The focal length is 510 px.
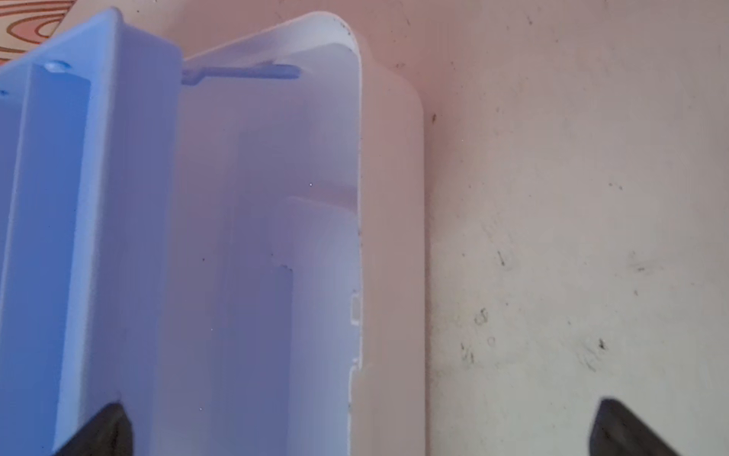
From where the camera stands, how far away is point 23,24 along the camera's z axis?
0.524 meters

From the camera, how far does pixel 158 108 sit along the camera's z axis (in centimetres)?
16.5

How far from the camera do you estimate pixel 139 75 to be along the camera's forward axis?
0.523 feet

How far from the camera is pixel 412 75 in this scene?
21.7 centimetres

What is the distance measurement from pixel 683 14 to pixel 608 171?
0.167 ft

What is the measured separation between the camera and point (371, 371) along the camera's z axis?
0.176 m

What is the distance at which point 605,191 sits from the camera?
17.0 cm

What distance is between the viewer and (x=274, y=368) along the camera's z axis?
26.2 centimetres

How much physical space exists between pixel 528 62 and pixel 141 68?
0.447 ft

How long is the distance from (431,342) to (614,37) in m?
0.125

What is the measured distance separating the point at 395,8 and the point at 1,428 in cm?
22.0

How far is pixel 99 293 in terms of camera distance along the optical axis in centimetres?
15.1

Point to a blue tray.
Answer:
[48, 274]

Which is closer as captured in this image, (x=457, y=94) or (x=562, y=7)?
(x=562, y=7)

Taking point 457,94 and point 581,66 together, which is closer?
point 581,66

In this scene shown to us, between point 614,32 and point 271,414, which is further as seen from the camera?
point 271,414

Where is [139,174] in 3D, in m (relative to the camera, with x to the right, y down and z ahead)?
(-0.072, -0.017, 0.160)

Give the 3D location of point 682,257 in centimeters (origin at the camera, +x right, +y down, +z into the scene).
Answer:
(9.4, 0.7, 15.7)
